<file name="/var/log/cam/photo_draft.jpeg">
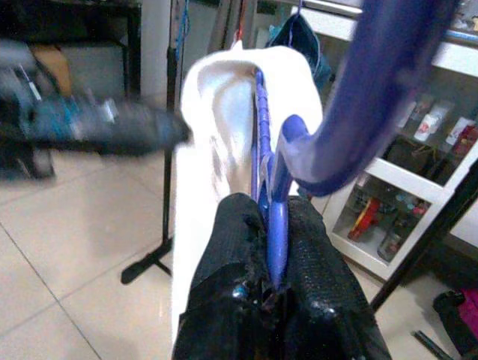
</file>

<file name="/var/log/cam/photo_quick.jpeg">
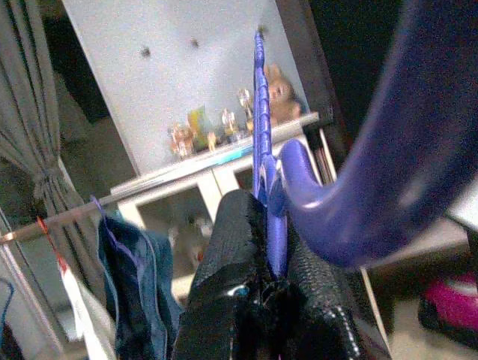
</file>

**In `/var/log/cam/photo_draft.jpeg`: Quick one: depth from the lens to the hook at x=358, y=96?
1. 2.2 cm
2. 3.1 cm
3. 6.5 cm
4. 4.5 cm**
4

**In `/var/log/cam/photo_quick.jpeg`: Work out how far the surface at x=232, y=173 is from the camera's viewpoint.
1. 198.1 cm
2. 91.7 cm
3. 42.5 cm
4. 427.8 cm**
2

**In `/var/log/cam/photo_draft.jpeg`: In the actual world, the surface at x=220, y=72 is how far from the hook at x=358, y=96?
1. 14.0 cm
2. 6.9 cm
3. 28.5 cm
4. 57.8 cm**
1

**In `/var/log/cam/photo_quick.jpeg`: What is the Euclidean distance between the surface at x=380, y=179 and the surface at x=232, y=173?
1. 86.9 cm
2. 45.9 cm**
1

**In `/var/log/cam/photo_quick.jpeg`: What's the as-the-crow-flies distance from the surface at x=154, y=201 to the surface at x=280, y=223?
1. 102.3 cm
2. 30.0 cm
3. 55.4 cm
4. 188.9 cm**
1

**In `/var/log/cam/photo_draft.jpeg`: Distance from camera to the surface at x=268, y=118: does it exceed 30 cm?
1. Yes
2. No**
2

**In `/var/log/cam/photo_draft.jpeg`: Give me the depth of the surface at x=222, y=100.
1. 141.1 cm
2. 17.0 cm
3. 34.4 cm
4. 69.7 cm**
2

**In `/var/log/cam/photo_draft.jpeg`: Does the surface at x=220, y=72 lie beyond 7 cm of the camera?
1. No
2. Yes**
2

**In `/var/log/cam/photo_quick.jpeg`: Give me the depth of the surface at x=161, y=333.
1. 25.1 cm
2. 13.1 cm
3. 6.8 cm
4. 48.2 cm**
4

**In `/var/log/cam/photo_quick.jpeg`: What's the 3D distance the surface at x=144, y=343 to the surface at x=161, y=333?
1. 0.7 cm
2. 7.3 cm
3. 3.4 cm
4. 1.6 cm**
2

